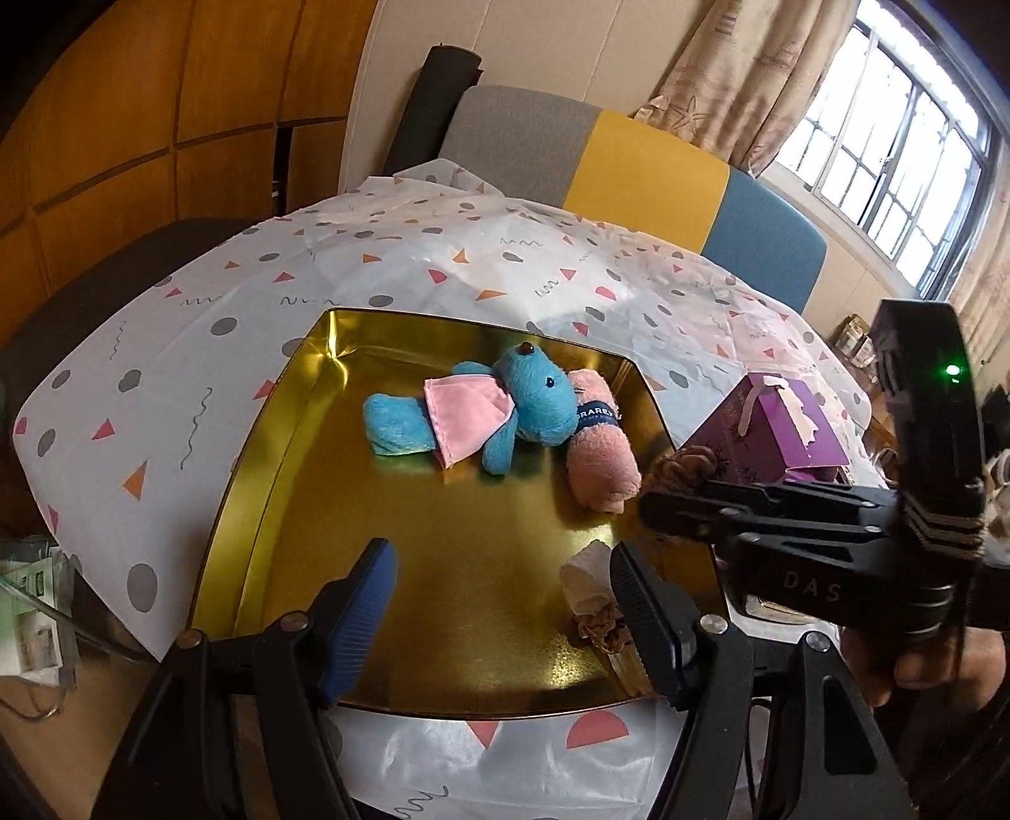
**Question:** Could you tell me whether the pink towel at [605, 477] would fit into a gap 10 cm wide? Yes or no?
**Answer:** yes

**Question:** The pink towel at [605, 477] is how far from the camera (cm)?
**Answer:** 25.8 cm

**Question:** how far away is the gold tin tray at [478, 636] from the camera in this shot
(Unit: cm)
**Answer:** 19.6 cm

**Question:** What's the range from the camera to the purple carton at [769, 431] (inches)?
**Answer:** 8.4 in

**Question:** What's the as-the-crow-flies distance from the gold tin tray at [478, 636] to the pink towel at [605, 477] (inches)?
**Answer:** 5.2 in

